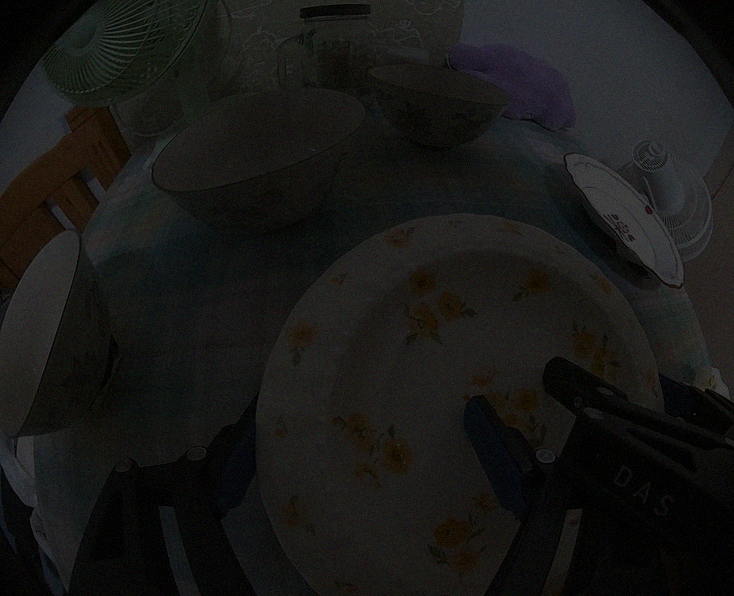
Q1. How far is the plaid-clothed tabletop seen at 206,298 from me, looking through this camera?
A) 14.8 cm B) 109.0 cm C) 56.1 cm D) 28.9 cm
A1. A) 14.8 cm

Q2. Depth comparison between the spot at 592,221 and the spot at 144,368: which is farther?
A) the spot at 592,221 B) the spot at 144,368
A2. A) the spot at 592,221

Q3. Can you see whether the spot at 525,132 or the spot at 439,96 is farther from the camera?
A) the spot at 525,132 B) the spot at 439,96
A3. A) the spot at 525,132

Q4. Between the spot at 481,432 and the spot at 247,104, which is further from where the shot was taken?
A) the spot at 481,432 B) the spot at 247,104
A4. B) the spot at 247,104

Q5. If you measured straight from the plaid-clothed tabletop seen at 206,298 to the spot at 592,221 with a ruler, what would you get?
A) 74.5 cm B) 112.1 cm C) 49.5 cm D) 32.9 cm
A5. D) 32.9 cm

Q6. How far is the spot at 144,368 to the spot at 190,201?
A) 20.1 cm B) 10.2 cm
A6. B) 10.2 cm

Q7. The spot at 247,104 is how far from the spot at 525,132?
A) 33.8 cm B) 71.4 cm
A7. A) 33.8 cm

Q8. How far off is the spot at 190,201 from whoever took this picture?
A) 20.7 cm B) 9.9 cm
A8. B) 9.9 cm

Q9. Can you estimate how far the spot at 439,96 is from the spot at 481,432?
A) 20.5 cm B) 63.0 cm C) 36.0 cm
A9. A) 20.5 cm

